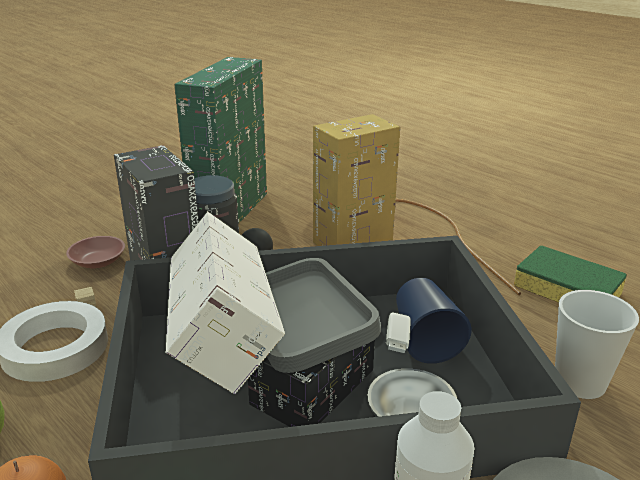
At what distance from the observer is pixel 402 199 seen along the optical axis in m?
1.06

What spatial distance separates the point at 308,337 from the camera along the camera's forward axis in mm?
622

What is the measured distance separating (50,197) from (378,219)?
55.7cm

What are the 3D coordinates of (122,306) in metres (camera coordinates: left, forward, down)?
(0.203, 0.666, 0.068)

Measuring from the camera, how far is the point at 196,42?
213.4 centimetres

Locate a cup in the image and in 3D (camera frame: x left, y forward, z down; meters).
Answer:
[435, 328], at (-0.131, 0.734, 0.100)

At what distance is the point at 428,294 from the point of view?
2.289ft

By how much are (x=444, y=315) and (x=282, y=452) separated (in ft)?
0.95

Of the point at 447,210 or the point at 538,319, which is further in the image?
the point at 447,210

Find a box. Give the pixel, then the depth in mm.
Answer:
(220,305), 507 mm

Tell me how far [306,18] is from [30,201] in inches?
67.87

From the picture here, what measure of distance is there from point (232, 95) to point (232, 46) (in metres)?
1.26

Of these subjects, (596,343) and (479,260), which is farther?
(479,260)

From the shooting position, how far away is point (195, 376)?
2.231ft

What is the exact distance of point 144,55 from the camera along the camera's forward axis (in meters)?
1.97

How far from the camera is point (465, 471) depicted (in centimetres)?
47.6

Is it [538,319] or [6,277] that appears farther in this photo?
[6,277]

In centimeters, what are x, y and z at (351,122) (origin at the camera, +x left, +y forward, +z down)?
(-4.2, 86.8, -15.7)

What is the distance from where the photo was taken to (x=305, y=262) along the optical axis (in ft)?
2.43
